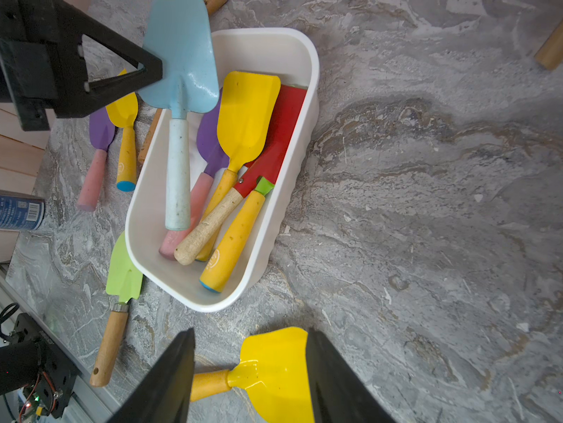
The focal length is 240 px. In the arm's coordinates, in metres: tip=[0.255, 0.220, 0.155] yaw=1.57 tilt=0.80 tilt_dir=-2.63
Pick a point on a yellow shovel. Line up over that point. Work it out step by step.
Yellow shovel: pixel (271, 371)
Going straight down, the gripper lands at: (323, 299)
Error right in the picture: about -0.051 m
Error up in the picture: about -0.064 m
Picture right, in the arm's axes = (cos(yaw), sin(yaw)) = (cos(1.57), sin(1.57)) = (0.001, 1.000)
Picture up, in the arm's axes = (-sin(yaw), cos(yaw)) = (-1.000, 0.001)
Move = error right * picture right + error up * picture up = -0.051 * (0.001, 1.000) + (-0.064) * (-1.000, 0.001) = (0.064, -0.051) m
New position = tip + move = (0.255, 0.220) + (0.064, -0.051) = (0.319, 0.169) m
Distance to move = sqrt(0.064^2 + (-0.051)^2) = 0.082 m
Lined up already (within 0.02 m)? 0.082 >= 0.02, so no
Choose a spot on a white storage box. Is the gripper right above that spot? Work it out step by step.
White storage box: pixel (278, 51)
Going straight down, the gripper lands at: (323, 299)
Error right in the picture: about -0.021 m
Error up in the picture: about 0.220 m
Picture right, in the arm's axes = (cos(yaw), sin(yaw)) = (cos(1.57), sin(1.57)) = (0.001, 1.000)
Picture up, in the arm's axes = (-sin(yaw), cos(yaw)) = (-1.000, 0.001)
Move = error right * picture right + error up * picture up = -0.021 * (0.001, 1.000) + 0.220 * (-1.000, 0.001) = (-0.220, -0.021) m
New position = tip + move = (0.255, 0.220) + (-0.220, -0.021) = (0.035, 0.199) m
Distance to move = sqrt((-0.220)^2 + (-0.021)^2) = 0.221 m
Lined up (within 0.02 m)? 0.221 >= 0.02, so no
